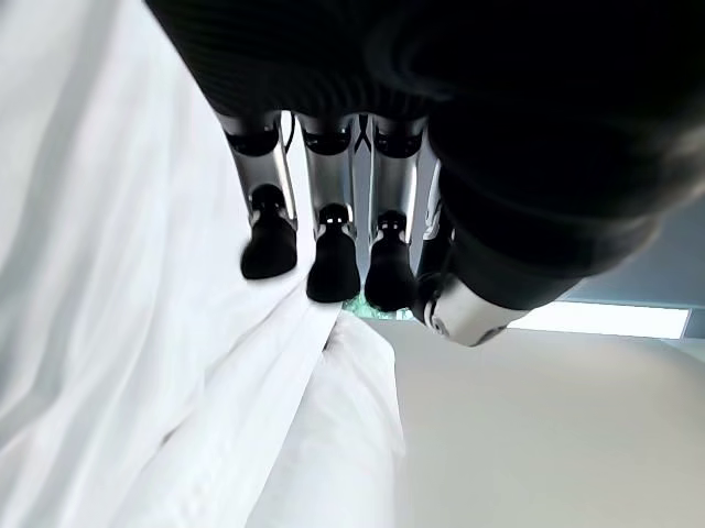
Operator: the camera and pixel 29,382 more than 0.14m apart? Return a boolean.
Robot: true
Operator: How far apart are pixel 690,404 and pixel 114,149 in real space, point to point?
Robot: 1.380m
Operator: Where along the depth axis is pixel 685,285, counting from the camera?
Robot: 1.248m
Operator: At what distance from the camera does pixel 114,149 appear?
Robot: 0.213m
